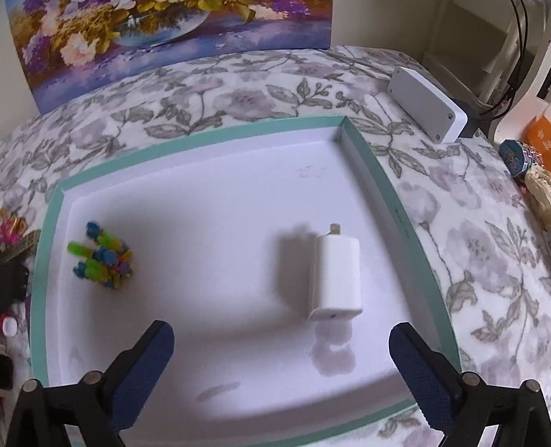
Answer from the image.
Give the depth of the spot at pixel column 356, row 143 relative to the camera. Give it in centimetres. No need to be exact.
The z-distance from the camera to the spot at pixel column 356, row 143 is 21 cm.
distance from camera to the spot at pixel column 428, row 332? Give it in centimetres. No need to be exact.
The spot at pixel column 428, row 332 lies at roughly 14 cm from the camera.
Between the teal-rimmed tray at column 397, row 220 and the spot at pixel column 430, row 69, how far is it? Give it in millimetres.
The direct distance between the spot at pixel column 430, row 69 and the teal-rimmed tray at column 397, row 220 works out to 493 mm.
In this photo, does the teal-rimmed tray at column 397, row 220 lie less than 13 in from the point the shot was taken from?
Yes
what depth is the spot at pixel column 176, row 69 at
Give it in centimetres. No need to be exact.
The estimated depth of the spot at pixel column 176, row 69 from the camera is 35 cm.
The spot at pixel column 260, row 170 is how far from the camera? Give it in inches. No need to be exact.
The depth of the spot at pixel column 260, row 170 is 9 in.
